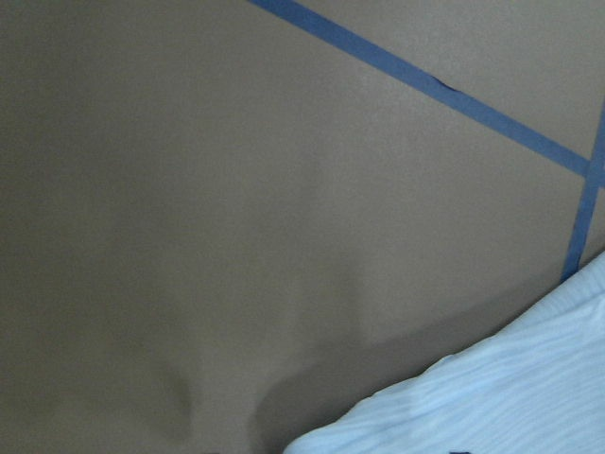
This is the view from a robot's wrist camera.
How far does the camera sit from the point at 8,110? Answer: 15.2 cm
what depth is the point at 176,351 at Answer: 16.5 cm
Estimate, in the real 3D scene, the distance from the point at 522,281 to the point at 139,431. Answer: 17.9 cm
